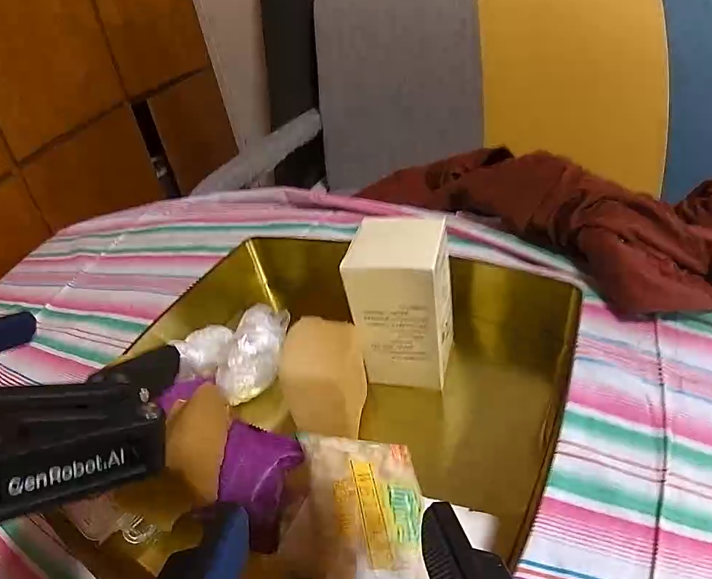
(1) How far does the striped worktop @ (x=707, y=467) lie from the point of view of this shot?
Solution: 198 millimeters
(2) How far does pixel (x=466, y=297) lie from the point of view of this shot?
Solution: 313 millimeters
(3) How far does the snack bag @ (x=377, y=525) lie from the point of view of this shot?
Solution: 161 millimeters
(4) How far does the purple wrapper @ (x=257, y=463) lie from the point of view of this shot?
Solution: 213 millimeters
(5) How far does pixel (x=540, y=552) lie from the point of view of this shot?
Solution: 180 millimeters
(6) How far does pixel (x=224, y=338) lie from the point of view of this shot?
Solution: 311 millimeters
